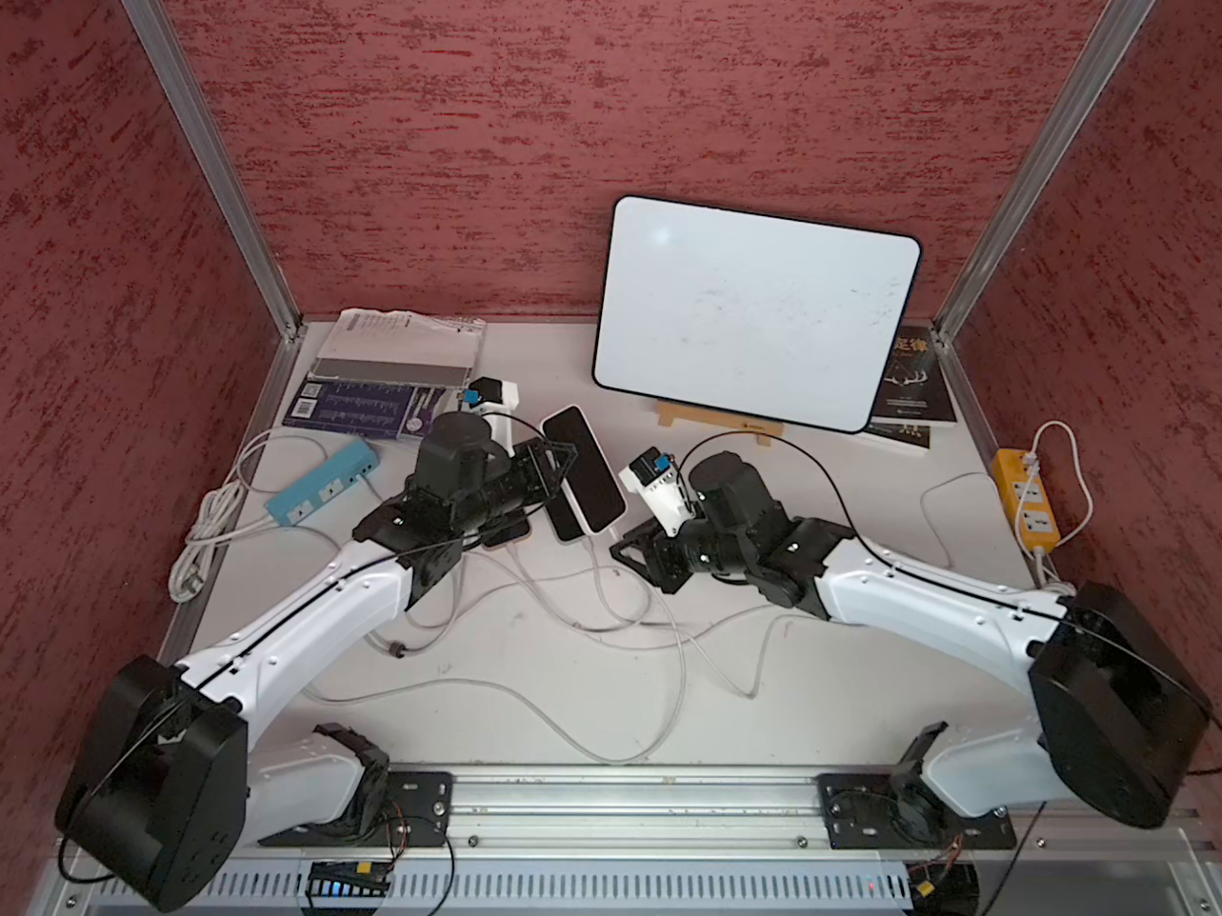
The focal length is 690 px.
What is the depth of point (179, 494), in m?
0.954
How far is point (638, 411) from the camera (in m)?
1.090
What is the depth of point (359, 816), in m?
0.662
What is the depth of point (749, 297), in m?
0.970
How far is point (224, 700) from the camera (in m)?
0.431
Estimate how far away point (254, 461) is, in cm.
105.8
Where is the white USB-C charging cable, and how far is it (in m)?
(675, 723), 0.799 m
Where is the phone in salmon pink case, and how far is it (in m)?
(504, 531), 0.958 m
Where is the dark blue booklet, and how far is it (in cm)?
(390, 408), 106.9 cm
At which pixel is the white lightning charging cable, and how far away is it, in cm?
(759, 674), 85.7 cm
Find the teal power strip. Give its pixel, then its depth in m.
(289, 507), 0.951 m
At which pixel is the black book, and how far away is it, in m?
(911, 400), 1.091 m
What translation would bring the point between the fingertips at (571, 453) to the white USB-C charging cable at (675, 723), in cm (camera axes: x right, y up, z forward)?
12.1, -31.0, -2.2
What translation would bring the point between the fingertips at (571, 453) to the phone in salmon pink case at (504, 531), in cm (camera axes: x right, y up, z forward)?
-9.7, -12.2, 13.8
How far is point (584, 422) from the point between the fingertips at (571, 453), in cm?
4.6
